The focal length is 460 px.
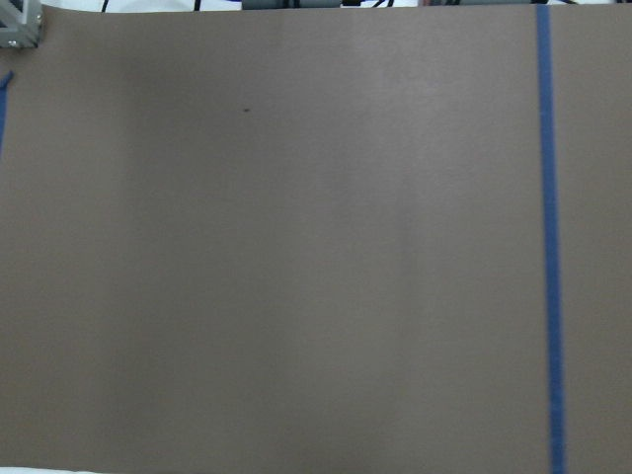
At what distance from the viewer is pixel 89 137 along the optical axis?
0.329 meters

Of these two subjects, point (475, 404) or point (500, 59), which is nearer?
point (475, 404)

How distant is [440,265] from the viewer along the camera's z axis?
0.310m

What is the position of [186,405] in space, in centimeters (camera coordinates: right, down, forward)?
(-8.6, 11.1, 29.9)

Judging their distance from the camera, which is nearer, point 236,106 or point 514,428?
point 514,428

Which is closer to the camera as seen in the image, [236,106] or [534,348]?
[534,348]

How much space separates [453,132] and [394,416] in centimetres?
19.8

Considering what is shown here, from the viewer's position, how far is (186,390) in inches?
11.82

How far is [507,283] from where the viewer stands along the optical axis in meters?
0.308

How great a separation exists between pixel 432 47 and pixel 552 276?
7.18 inches

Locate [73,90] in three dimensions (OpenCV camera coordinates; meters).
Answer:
(-0.179, -0.107, 0.334)

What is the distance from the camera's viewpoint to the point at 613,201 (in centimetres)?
31.4

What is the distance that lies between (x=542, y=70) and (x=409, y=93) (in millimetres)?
98

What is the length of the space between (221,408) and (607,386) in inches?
9.95

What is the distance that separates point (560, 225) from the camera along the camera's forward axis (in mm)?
312

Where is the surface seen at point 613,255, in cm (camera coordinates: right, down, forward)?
(20.1, 1.3, 30.9)

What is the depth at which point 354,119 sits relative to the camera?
0.326 metres

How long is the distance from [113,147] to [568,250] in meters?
0.326

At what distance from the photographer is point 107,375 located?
303mm

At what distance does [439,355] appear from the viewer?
30.2 cm

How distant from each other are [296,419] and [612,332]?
21.6cm
